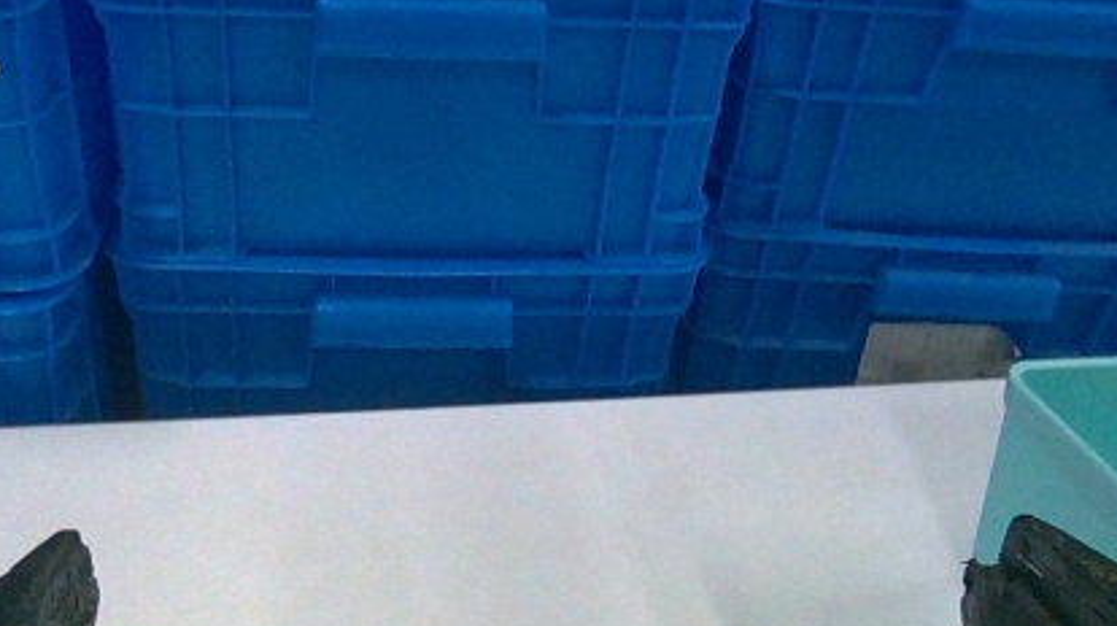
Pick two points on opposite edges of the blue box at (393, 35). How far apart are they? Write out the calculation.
Actual size ≈ 29.2 cm
Endpoints: (109, 35), (737, 35)
Size in the image = 737 - 109 = 628 px
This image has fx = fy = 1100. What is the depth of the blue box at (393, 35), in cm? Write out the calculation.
Depth = focal length × actual size / size in the image = 1100 × 29.2 / 628 = 51.1 cm
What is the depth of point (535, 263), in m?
0.570
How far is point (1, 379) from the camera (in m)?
0.523
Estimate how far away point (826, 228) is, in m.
0.619
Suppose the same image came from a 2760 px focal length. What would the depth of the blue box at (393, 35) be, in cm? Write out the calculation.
Depth = focal length × actual size / size in the image = 2760 × 29.2 / 628 = 128.3 cm
